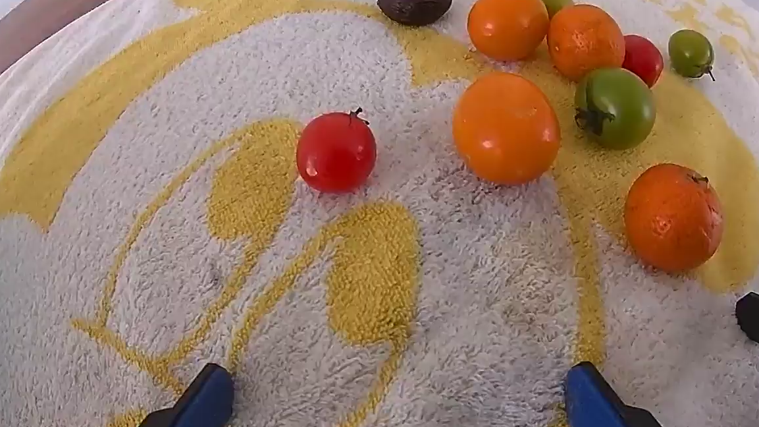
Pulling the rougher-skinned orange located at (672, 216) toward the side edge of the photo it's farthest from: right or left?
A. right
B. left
B.
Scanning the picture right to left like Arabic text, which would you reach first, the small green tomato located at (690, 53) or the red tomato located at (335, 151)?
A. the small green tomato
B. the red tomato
A.
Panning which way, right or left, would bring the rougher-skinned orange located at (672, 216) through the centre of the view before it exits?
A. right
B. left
A.
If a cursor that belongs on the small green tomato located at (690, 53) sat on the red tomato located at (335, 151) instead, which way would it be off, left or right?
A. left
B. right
A.
